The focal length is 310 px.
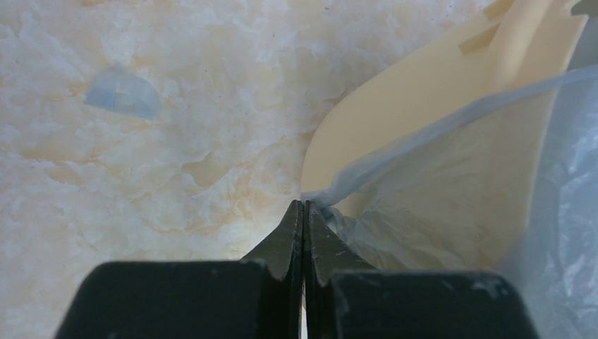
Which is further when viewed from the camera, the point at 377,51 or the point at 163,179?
the point at 377,51

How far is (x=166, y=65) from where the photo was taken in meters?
0.27

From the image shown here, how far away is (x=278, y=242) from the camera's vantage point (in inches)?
3.69

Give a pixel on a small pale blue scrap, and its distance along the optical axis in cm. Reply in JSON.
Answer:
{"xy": [121, 92], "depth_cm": 26.1}

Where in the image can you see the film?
(437, 205)

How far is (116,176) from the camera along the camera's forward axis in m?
0.26

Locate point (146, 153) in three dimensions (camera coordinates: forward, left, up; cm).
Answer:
(26.8, 14.0, 1.4)

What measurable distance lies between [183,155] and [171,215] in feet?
0.18

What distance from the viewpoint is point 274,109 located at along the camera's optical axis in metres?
0.30

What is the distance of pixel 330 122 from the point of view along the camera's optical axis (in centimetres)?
30.3

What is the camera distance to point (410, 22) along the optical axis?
0.34 metres

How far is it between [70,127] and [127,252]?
116mm

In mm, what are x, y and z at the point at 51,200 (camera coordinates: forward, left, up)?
(250, 210, -25)

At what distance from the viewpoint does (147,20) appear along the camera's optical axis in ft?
0.87

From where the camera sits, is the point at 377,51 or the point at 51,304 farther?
the point at 377,51

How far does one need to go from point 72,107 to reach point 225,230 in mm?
166

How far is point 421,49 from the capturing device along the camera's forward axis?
338mm

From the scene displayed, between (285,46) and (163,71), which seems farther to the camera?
(285,46)

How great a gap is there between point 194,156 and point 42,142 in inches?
4.70
